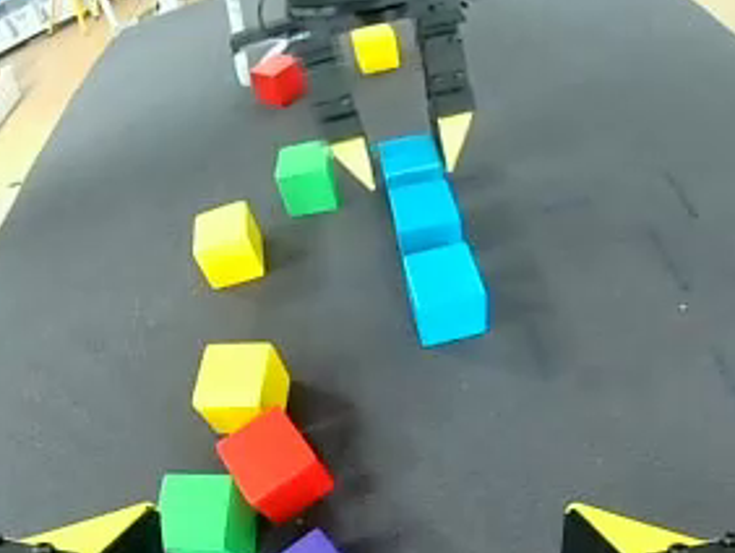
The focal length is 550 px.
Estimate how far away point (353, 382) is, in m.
0.24
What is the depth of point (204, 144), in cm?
38.5
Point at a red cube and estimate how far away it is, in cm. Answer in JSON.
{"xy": [280, 476], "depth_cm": 19.0}
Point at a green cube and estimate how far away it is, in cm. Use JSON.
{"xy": [204, 515], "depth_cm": 18.4}
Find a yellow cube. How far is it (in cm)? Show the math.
Pixel: (228, 249)
Endpoints: (218, 209), (236, 282)
Apparent size = √((236 - 218)² + (282 - 209)²) = 75 px
Actual size ≈ 4.0 cm
Depth = focal length × actual size / apparent size = 550 × 4.0 / 75 = 29.3 cm
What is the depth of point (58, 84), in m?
2.59
